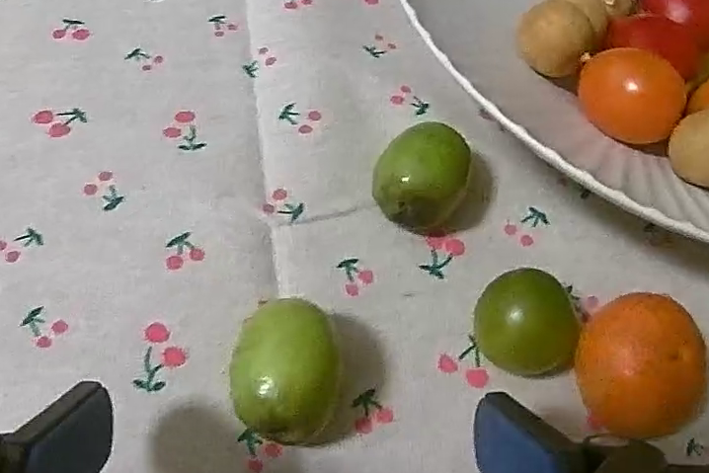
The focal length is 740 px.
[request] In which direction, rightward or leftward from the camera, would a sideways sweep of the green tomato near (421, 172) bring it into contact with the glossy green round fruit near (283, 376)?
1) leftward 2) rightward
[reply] 1) leftward
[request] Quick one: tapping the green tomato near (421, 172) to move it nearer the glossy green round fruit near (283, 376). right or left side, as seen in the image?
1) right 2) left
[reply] 1) right
